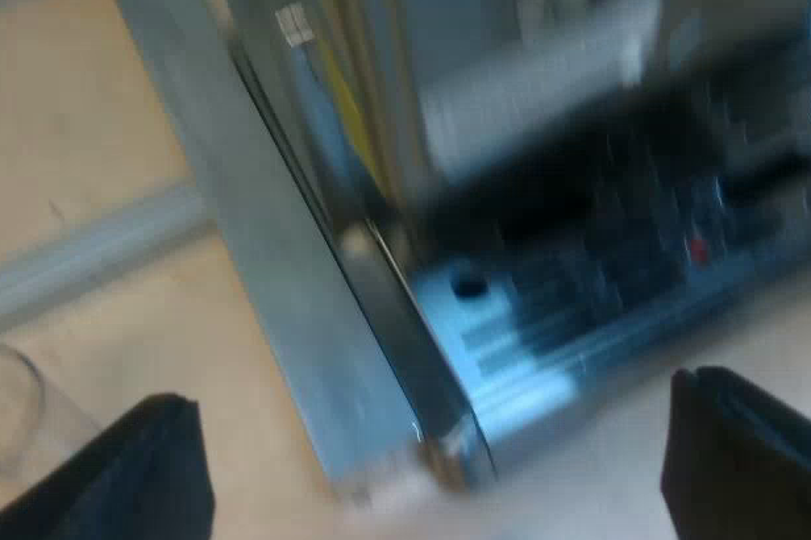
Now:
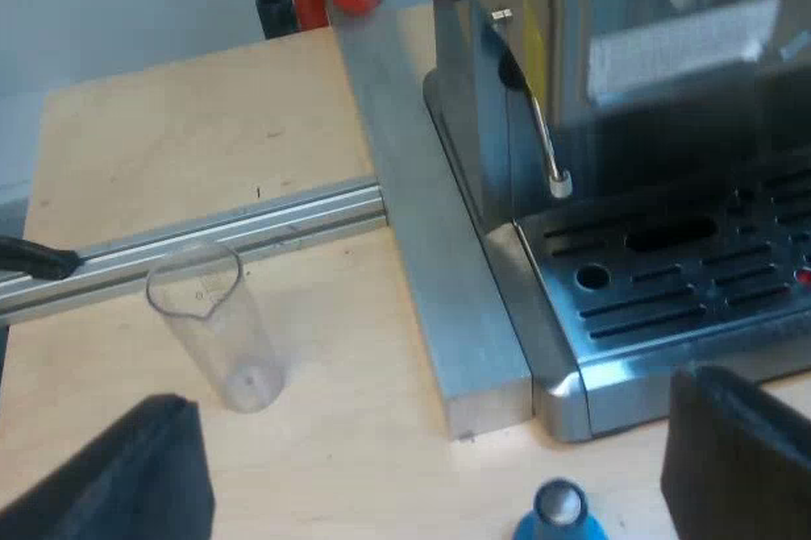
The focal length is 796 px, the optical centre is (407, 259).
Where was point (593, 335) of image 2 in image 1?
[480, 362]
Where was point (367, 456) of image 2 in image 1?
[246, 538]
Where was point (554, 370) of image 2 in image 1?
[444, 413]
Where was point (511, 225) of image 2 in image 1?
[364, 226]
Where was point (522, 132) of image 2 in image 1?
hidden
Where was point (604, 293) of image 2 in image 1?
[485, 303]
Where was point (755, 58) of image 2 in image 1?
[637, 80]
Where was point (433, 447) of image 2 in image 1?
[321, 511]
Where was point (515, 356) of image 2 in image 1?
[396, 402]
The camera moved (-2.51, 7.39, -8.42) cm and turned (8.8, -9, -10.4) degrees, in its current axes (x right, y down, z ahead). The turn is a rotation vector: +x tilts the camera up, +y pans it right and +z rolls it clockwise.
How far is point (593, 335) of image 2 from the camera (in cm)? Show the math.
Same point in image 1: (480, 362)
Lens distortion: small
With the camera's turn undone = (480, 362) rotated by (-8.8, 9, 10.4) degrees = (580, 518)
Parallax in y = 518 - 335 = 183 px
Pixels from centre = 518 - 259 = 259 px
Depth = (focal length * move down - pixels from centre * move ahead) / parallax = (796 * 7.39 - 259 * (-8.42)) / 183 = (5882.44 - (-2180.78)) / 183 = 8063.22 / 183 = 44.1 cm
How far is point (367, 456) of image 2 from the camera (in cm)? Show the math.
Same point in image 1: (246, 538)
Lens distortion: small
With the camera's turn undone = (246, 538) rotated by (-8.8, 9, 10.4) degrees = (306, 650)
Parallax in y = 650 - 456 = 194 px
Pixels from centre = 650 - 259 = 391 px
Depth = (focal length * move down - pixels from centre * move ahead) / parallax = (796 * 7.39 - 391 * (-8.42)) / 194 = (5882.44 - (-3292.22)) / 194 = 9174.66 / 194 = 47.3 cm
